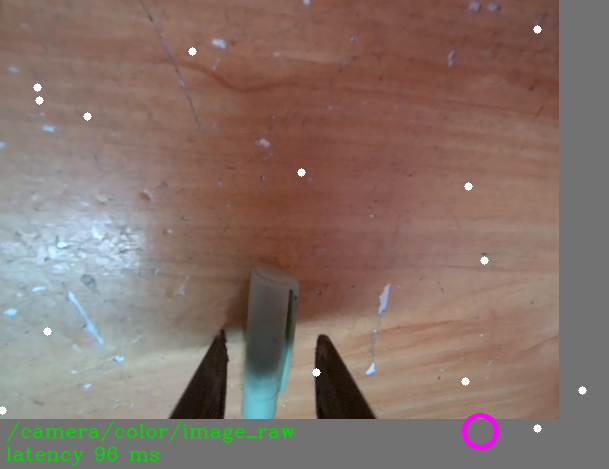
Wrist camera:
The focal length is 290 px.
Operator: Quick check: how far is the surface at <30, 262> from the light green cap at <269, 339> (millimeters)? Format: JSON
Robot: {"estimate_mm": 73}
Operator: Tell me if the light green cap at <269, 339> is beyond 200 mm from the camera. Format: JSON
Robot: {"estimate": false}
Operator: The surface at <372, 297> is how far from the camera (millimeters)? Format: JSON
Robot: {"estimate_mm": 114}
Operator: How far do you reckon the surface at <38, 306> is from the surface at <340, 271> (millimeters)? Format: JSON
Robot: {"estimate_mm": 97}
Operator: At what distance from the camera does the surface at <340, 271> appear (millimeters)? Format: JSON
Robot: {"estimate_mm": 106}
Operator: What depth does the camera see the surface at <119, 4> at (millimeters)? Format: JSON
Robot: {"estimate_mm": 64}
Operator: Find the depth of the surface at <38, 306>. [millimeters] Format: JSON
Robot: {"estimate_mm": 87}
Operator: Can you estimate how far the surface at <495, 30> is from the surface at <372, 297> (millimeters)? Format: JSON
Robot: {"estimate_mm": 92}
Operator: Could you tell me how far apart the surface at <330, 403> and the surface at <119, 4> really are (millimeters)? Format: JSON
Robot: {"estimate_mm": 104}
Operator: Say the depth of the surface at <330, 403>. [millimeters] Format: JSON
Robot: {"estimate_mm": 75}
